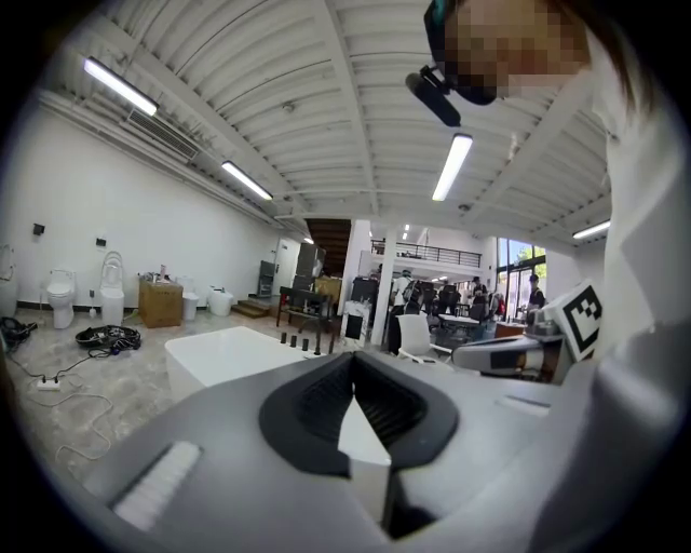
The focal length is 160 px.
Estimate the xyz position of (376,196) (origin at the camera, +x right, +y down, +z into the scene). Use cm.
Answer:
(47.9, -139.0, 264.9)

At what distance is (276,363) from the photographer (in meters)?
0.900

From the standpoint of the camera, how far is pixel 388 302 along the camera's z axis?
3.146 m

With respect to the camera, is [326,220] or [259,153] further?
[326,220]

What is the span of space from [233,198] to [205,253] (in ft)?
4.285

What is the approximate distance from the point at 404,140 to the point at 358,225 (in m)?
2.495

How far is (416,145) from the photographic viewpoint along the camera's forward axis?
155.7 centimetres

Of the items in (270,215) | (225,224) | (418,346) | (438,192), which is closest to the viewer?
(418,346)

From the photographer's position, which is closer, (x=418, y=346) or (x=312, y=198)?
(x=418, y=346)

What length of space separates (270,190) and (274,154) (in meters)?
1.015

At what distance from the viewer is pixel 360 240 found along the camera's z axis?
13.948ft

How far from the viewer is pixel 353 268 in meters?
3.965

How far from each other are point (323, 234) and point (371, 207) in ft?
5.745

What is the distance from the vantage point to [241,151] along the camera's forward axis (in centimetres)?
168.4

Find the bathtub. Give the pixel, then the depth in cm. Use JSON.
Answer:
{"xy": [216, 356], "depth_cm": 73.5}

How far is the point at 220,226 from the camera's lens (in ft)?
9.830

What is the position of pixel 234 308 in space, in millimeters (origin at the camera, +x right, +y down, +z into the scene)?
(-2687, 780, 3329)

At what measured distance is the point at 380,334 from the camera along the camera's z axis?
9.945 ft
